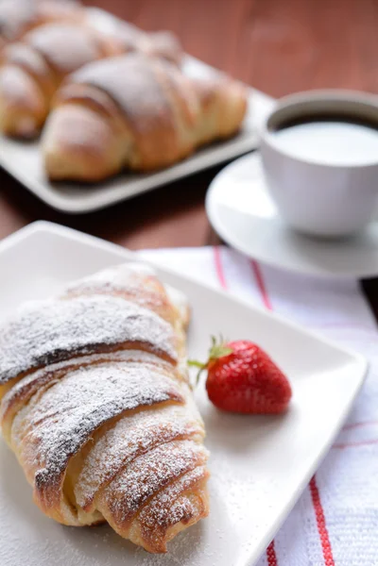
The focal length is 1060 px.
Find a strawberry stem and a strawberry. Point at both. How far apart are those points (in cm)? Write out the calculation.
Strawberry stem: pixel (213, 356), depth ≈ 45.2 cm
Strawberry: pixel (245, 379), depth ≈ 44.1 cm
Offset across the image ≈ 1.6 cm
Depth offset = 45.2 - 44.1 = 1.1 cm
Total distance = √(offset across the image² + depth offset²) = √(1.6² + 1.1²) = 1.9 cm
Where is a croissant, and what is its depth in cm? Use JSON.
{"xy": [135, 118], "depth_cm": 61.8}
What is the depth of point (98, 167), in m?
0.60
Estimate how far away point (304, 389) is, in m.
0.46
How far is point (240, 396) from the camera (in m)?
0.44
